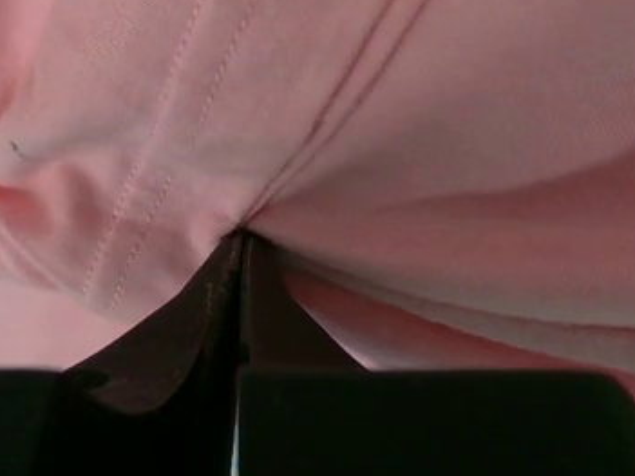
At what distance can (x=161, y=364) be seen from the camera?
8.4cm

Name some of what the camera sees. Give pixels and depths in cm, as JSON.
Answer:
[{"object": "cloth", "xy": [438, 2], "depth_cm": 9.6}]

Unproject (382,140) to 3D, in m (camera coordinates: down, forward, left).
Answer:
(-0.016, 0.113, -0.010)

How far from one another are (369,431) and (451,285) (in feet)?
0.307

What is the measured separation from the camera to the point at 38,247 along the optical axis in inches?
6.87

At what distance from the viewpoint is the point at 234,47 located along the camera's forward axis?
0.113 metres

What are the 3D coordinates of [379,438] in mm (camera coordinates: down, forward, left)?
(9, 34, -3)

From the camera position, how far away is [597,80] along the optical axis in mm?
94

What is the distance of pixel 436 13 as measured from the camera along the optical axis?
0.097 meters

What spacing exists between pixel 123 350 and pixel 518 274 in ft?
0.209

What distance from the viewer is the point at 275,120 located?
0.118 m

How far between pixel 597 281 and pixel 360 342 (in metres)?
0.050

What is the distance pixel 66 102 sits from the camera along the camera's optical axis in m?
0.138

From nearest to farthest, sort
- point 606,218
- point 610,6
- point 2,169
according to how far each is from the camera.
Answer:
point 610,6, point 606,218, point 2,169

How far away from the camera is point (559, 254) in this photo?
11.3 centimetres

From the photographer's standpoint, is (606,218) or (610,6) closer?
(610,6)

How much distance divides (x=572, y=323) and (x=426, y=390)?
0.310 ft

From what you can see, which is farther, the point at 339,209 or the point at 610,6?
the point at 339,209
